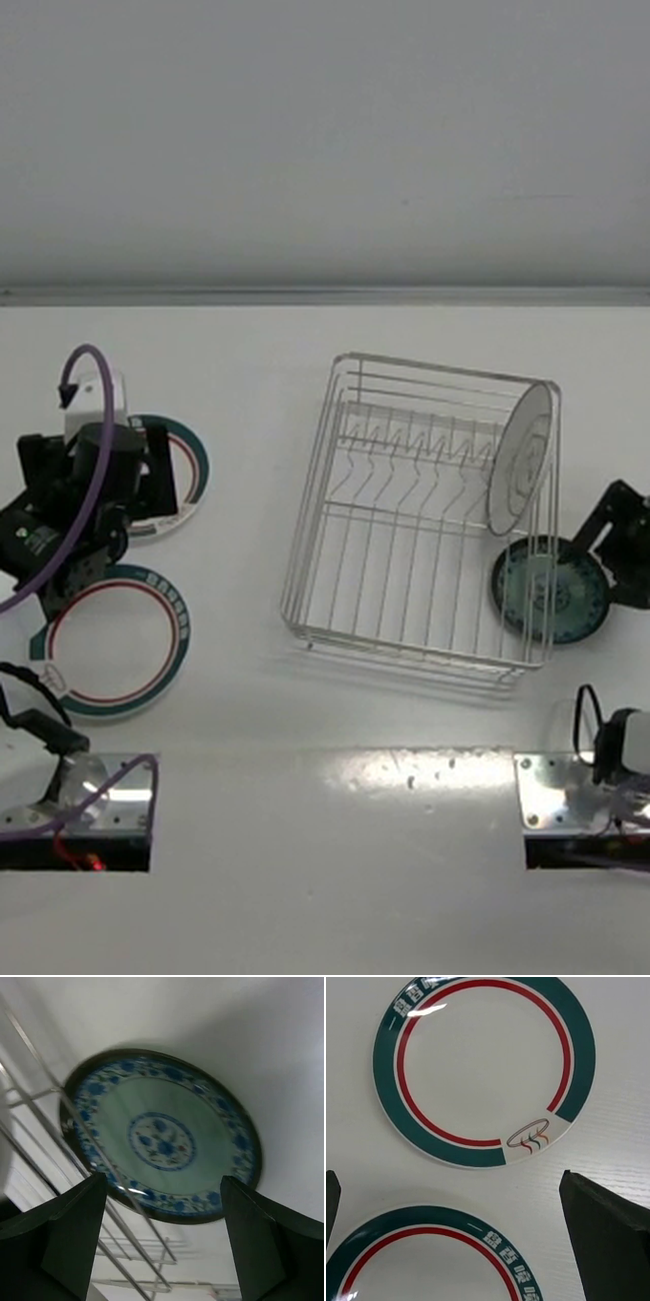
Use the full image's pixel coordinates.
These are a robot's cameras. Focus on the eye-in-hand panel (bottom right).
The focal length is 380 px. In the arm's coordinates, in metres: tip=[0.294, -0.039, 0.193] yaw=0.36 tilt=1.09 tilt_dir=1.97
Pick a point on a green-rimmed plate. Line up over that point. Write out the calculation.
Green-rimmed plate: pixel (432, 1296)
Spot straight below the gripper: (472, 1199)
Gap right in the picture: about -0.035 m
Gap up in the picture: about -0.082 m
Picture right, in the arm's axes = (cos(yaw), sin(yaw)) = (cos(0.36), sin(0.36)) = (0.936, 0.352)
Picture up, in the arm's axes = (-sin(yaw), cos(yaw)) = (-0.352, 0.936)
Move = gap right * picture right + gap up * picture up = -0.035 * (0.936, 0.352) + (-0.082) * (-0.352, 0.936) = (-0.004, -0.089) m
New position = tip + move = (0.294, -0.039) + (-0.004, -0.089) = (0.290, -0.128) m
Distance to move = sqrt((-0.004)^2 + (-0.089)^2) = 0.089 m
Lined up before moving (within 0.02 m)? 0.089 >= 0.02, so no
